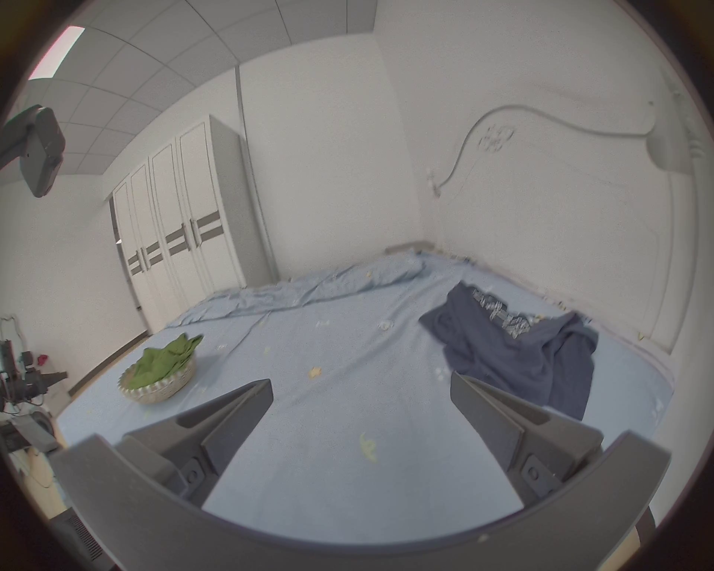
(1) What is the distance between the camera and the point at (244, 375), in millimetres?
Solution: 444 mm, roughly.
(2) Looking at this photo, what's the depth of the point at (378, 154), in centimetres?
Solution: 160.8 cm or so.
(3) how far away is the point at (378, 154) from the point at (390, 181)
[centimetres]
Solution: Looks like 28.7 cm.
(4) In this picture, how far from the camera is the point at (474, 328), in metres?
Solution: It's 0.404 m away.
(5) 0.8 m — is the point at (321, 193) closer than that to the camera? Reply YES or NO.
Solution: NO
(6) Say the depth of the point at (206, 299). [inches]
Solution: Depth: 47.4 in.
